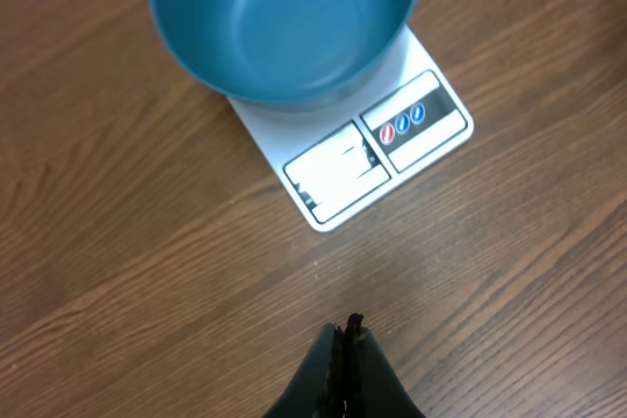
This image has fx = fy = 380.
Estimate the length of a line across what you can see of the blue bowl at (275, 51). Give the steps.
Physical size ≈ 13.8 cm
Edge pixels: (171, 52), (384, 52)
Size in the image = 384 − 171 = 213 px
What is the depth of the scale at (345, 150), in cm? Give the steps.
Physical size ≈ 15.1 cm
Edge pixels: (274, 168), (435, 64)
Size in the image = √((435 − 274)² + (168 − 64)²) = 192 px
Distance from the camera = focal length × physical size ÷ size in the image = 380 × 15.1 ÷ 192 = 29.9 cm
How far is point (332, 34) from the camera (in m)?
0.29
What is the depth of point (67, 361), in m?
0.32
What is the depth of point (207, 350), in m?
0.31
